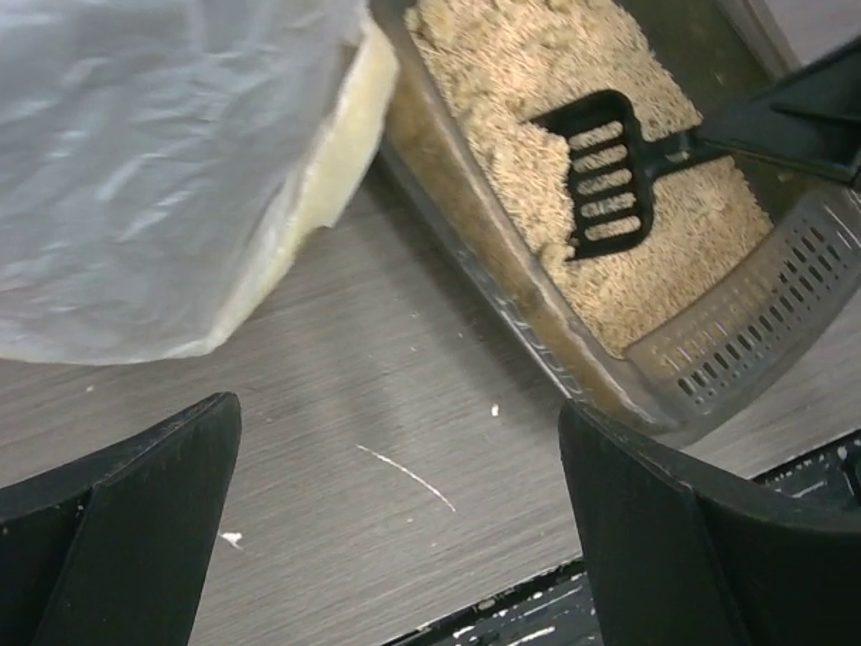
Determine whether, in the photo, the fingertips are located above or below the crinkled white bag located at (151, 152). below
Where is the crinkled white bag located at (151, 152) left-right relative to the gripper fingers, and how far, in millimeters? left 59 millimeters
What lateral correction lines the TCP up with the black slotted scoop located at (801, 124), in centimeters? right 19.7 centimeters
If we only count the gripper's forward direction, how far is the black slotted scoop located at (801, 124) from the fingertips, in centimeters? 17.5 centimeters
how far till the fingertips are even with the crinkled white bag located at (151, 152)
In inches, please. 1.5 inches
